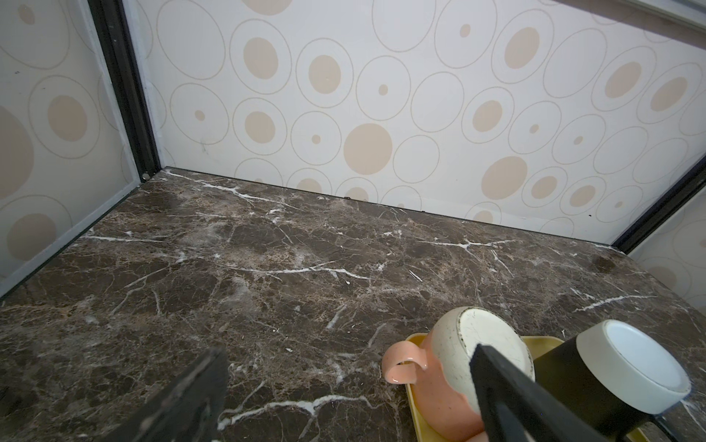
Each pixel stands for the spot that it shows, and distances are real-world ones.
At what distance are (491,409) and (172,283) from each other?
34.3 cm

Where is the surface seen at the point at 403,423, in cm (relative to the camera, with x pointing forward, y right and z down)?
(24.3, 5.3, 18.6)

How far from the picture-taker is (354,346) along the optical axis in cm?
29.2

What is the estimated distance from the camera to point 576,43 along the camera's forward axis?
1.437 feet

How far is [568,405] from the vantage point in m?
0.266

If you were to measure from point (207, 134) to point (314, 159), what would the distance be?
21.7cm

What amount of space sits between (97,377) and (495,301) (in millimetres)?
499

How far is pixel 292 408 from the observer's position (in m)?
0.233

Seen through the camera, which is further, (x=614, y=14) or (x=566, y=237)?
(x=566, y=237)

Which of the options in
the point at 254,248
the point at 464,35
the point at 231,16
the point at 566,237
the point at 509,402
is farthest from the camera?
the point at 566,237

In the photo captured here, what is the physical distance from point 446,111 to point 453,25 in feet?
0.428

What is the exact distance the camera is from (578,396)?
10.13 inches

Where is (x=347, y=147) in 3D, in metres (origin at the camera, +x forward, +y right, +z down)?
(0.525, -0.006, -0.148)

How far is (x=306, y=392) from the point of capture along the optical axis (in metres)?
0.246

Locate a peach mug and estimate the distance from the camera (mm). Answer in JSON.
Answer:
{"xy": [450, 367], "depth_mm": 208}

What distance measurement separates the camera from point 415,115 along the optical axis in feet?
1.638

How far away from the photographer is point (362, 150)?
20.92 inches

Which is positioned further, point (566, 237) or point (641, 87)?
point (566, 237)
